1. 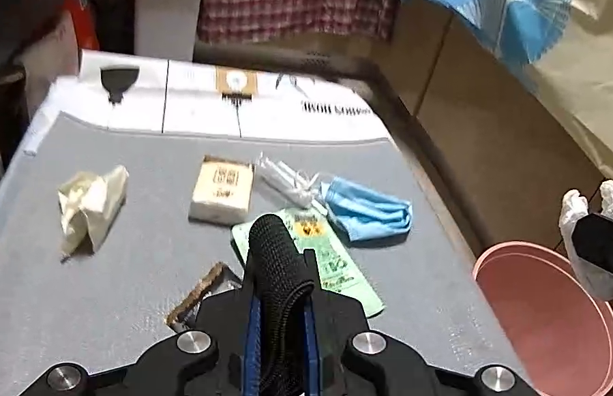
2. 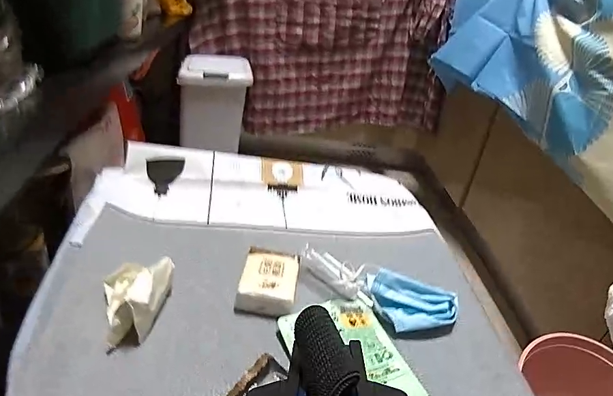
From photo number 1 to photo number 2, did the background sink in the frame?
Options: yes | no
yes
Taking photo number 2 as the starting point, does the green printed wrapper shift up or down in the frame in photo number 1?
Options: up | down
up
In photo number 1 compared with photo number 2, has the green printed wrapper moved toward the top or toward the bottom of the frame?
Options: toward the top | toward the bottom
toward the top
